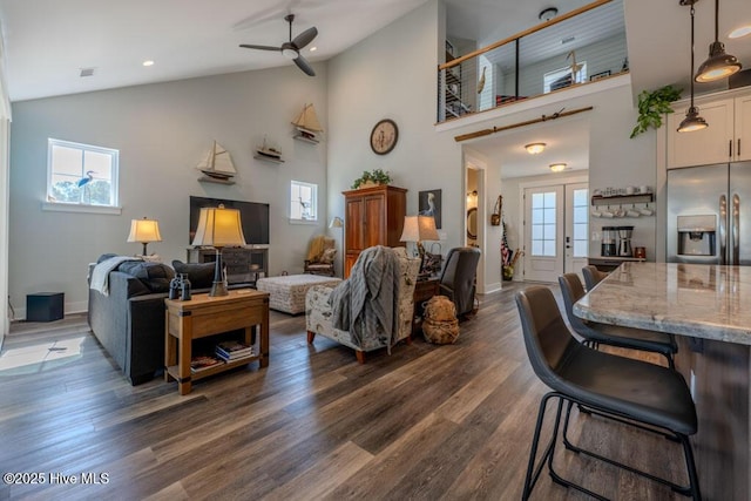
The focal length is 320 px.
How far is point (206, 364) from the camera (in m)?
2.350
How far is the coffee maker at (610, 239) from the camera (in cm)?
391.8
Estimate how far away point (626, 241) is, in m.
3.797
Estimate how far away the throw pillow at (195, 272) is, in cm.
276.0
